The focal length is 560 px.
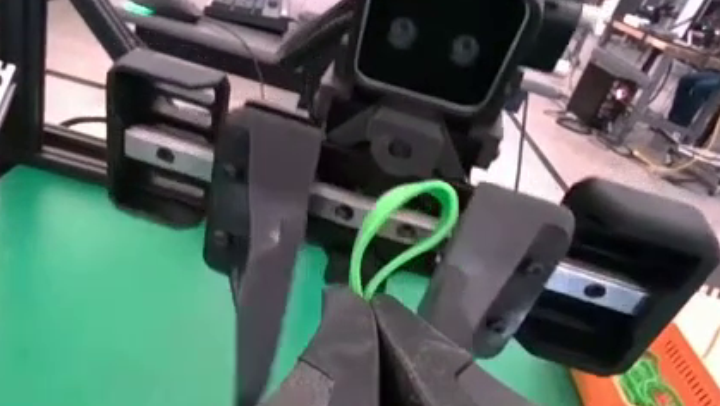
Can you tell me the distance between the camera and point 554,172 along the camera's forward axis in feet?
11.20

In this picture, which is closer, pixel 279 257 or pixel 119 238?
pixel 279 257

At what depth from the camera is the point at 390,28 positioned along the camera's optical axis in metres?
0.17

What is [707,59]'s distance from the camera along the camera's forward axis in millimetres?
3876

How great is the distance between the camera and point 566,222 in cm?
15.3

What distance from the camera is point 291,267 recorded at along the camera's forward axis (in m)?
0.13

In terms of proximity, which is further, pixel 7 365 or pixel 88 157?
pixel 88 157

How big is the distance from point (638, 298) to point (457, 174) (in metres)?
0.07

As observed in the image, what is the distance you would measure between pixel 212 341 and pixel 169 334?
33 millimetres

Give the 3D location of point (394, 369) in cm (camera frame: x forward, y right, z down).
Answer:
(8.1, 0.5, 2.4)

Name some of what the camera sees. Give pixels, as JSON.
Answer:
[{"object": "green rubber band", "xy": [402, 234]}]

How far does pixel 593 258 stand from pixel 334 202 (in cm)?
8.3

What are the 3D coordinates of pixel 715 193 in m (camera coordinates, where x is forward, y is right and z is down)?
(4.058, 2.454, -0.063)

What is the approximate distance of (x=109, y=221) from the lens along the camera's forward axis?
50.6 cm

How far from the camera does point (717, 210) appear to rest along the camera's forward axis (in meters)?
3.79

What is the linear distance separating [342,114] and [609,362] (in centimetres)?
11.8

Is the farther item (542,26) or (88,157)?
(88,157)

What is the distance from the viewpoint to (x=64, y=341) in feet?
1.24
